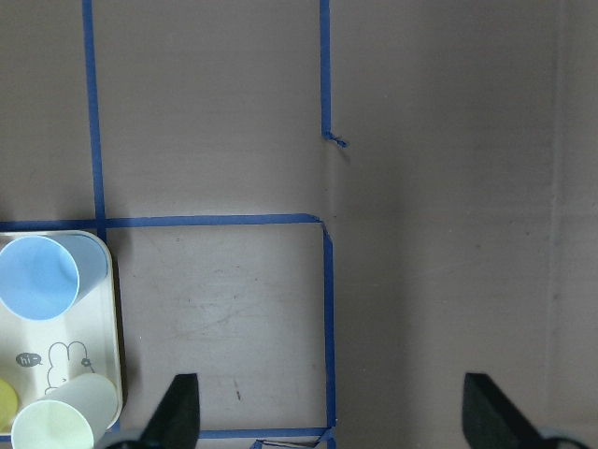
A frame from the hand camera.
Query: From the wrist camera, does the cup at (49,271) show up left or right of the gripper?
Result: Left, no doubt.
